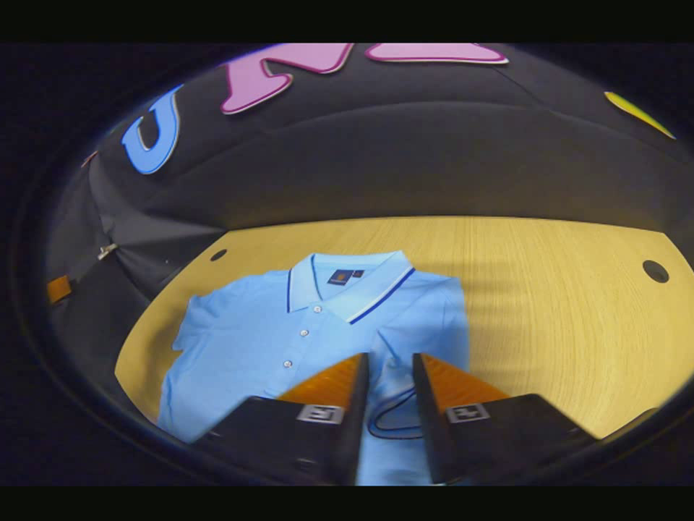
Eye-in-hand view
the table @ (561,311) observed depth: 0.140 m.
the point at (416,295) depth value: 0.233 m.
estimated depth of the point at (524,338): 0.144 m.
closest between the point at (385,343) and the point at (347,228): The point at (385,343).
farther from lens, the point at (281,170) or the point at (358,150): The point at (281,170).
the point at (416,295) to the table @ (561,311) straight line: 0.180 m.
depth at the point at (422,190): 0.317 m.
